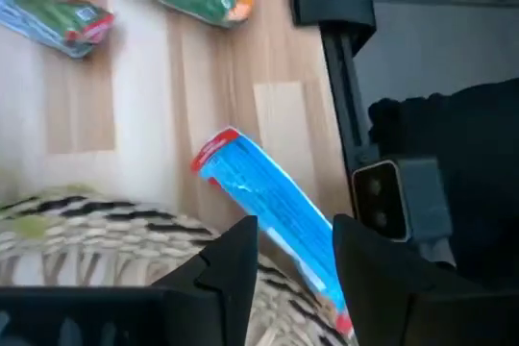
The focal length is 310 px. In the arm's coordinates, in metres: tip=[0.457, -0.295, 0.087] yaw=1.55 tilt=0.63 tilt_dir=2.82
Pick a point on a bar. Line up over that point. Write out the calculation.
Bar: at (262, 196)
Where the gripper would land: (265, 238)
Gap right in the picture ≈ -0.002 m
Gap up in the picture ≈ 0.022 m
Picture right, in the arm's axes = (cos(yaw), sin(yaw)) = (cos(1.55), sin(1.55)) = (0.021, 1.000)
Picture up, in the arm's axes = (-sin(yaw), cos(yaw)) = (-1.000, 0.021)
Move = gap right * picture right + gap up * picture up = -0.002 * (0.021, 1.000) + 0.022 * (-1.000, 0.021) = (-0.022, -0.002) m
Target = tip + move = (0.457, -0.295) + (-0.022, -0.002) = (0.435, -0.297) m
Length of the move = sqrt((-0.022)^2 + (-0.002)^2) = 0.022 m
Lined up before moving (within 0.02 m)? 0.022 >= 0.02, so no
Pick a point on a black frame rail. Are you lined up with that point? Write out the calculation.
Black frame rail: at (338, 86)
Where the gripper would land: (265, 238)
Gap right in the picture ≈ 0.058 m
Gap up in the picture ≈ 0.110 m
Picture right, in the arm's axes = (cos(yaw), sin(yaw)) = (cos(1.55), sin(1.55)) = (0.021, 1.000)
Picture up, in the arm's axes = (-sin(yaw), cos(yaw)) = (-1.000, 0.021)
Move = gap right * picture right + gap up * picture up = 0.058 * (0.021, 1.000) + 0.110 * (-1.000, 0.021) = (-0.109, 0.060) m
Target = tip + move = (0.457, -0.295) + (-0.109, 0.060) = (0.348, -0.235) m
Length of the move = sqrt((-0.109)^2 + 0.060^2) = 0.124 m
Lined up (within 0.02 m)? 0.124 >= 0.02, so no
